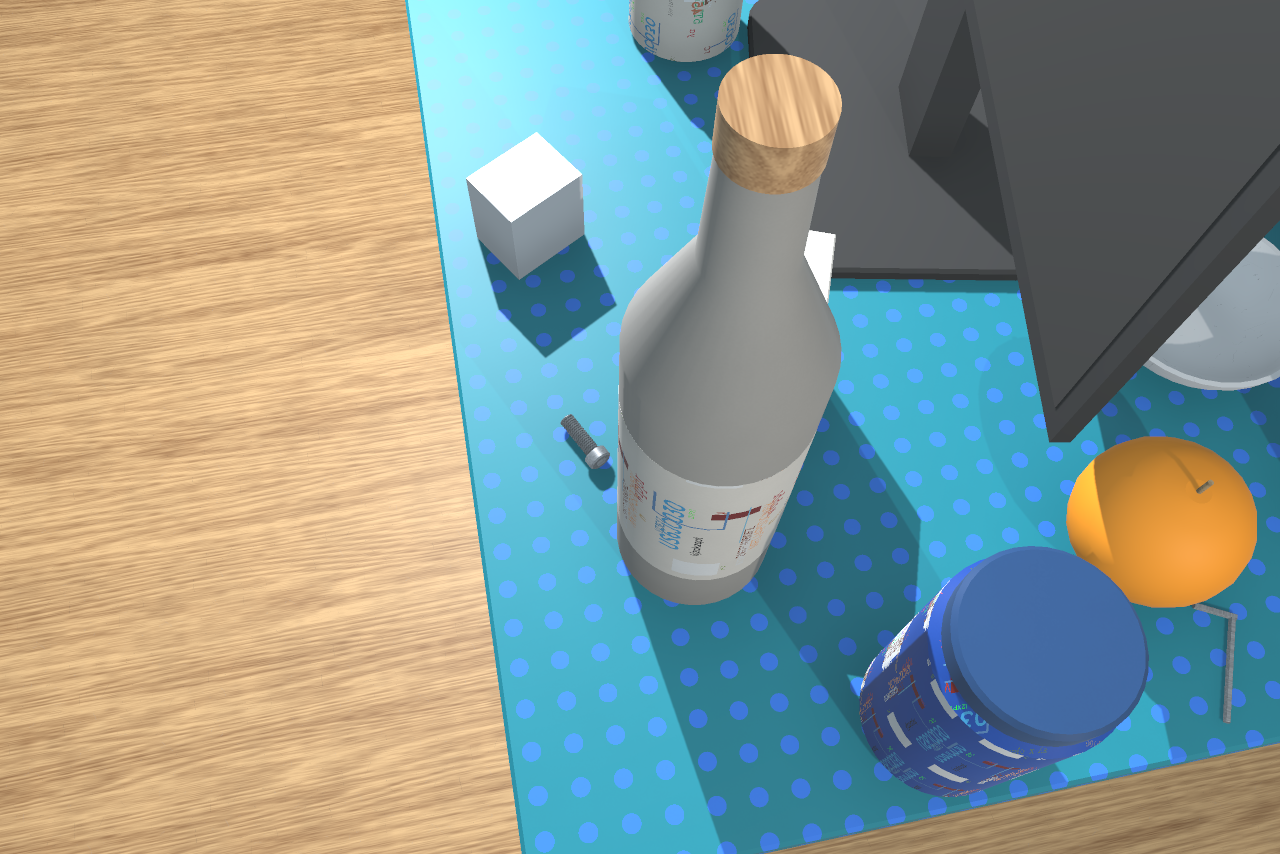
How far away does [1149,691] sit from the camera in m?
0.490

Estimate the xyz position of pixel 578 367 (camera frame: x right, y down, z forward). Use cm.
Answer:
(-3.3, -3.2, 55.9)

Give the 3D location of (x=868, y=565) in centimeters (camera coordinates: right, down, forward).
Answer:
(11.4, 6.9, 51.4)

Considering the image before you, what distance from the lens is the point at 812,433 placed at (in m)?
0.366

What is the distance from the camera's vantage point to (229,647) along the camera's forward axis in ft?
4.309

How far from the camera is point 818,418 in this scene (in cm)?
35.5

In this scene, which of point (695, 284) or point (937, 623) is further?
point (937, 623)

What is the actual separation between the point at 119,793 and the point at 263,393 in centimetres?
54.8

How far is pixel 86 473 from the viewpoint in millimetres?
1412

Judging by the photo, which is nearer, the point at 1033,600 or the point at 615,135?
the point at 1033,600

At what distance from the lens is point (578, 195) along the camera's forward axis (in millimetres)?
563

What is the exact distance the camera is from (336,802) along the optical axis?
1.236 meters

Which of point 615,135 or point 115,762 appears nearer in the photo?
point 615,135

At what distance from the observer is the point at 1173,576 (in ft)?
1.496

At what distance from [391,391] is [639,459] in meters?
1.154

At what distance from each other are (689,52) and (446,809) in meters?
0.947

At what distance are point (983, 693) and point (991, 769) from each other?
2.33 inches
